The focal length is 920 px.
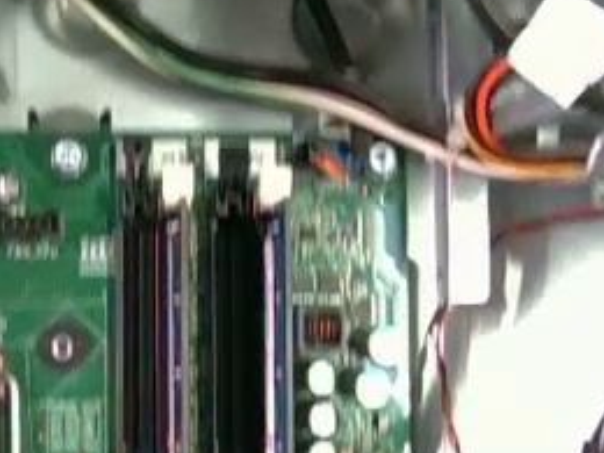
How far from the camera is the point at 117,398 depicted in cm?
20.4

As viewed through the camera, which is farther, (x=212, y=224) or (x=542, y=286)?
(x=542, y=286)

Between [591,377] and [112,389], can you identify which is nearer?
[112,389]

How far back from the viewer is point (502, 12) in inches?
6.65

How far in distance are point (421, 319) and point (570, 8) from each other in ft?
0.33

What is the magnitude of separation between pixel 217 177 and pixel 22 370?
0.204 feet

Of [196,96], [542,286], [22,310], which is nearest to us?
[22,310]

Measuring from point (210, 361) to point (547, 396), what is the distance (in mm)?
91

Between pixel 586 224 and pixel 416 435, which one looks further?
pixel 586 224

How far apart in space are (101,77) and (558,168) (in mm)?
105

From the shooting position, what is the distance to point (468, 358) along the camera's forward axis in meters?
0.24

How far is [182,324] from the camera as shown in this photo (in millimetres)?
204

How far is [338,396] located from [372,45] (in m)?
0.09

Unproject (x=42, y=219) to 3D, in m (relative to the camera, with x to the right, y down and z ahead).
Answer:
(-0.059, -0.002, 0.204)

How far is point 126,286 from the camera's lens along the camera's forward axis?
8.12 inches

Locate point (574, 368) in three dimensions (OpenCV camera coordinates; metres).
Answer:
(0.068, 0.036, 0.246)

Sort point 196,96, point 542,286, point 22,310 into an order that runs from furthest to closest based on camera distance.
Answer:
point 542,286
point 196,96
point 22,310

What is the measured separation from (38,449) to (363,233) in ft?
0.30

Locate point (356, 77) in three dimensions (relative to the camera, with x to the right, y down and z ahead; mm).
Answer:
(12, -35, 228)

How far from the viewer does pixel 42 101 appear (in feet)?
0.71

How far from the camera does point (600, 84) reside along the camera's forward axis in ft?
0.53

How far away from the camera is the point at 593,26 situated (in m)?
0.15

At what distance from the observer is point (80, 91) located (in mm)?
219
